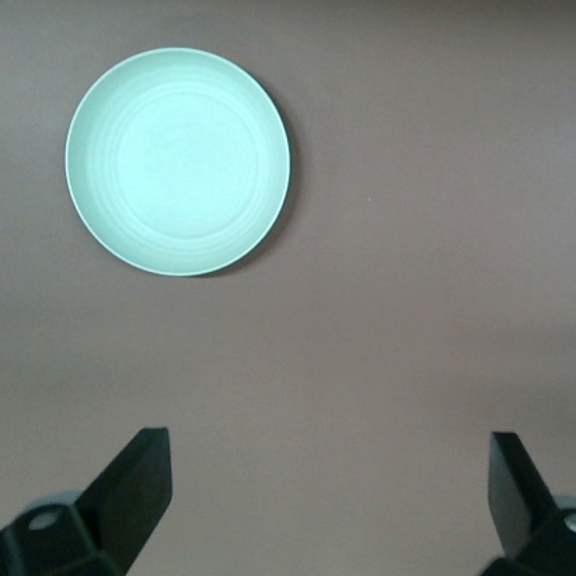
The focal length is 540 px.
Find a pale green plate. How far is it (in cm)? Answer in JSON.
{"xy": [178, 145], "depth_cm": 55.9}
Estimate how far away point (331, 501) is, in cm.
57.8
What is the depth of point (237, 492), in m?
0.579
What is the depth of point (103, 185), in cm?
55.7
